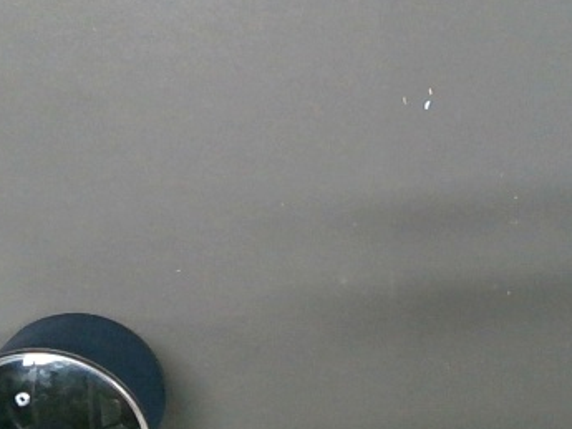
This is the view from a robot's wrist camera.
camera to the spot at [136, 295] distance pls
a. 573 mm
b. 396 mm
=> a
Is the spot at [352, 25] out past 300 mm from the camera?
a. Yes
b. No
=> a
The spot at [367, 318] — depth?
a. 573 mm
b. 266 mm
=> a
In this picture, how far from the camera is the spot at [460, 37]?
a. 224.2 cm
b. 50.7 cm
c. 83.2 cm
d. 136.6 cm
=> b
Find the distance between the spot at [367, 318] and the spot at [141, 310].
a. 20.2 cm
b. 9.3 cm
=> a
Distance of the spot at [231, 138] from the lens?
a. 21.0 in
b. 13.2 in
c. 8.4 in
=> a
